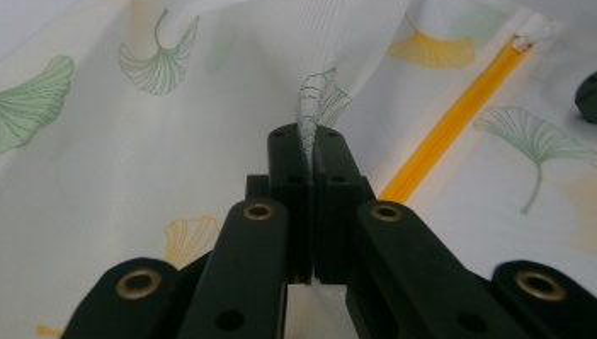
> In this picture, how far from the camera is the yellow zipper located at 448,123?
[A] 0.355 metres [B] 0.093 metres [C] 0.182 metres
C
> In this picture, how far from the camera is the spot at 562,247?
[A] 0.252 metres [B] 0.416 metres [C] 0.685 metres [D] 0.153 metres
D
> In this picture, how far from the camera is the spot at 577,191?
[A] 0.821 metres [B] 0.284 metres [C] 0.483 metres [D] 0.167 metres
D
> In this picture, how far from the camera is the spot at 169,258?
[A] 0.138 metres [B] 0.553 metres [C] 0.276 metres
A
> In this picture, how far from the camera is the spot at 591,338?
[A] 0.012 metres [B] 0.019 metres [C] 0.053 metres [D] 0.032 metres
C
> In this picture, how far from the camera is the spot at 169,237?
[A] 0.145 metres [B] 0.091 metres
A
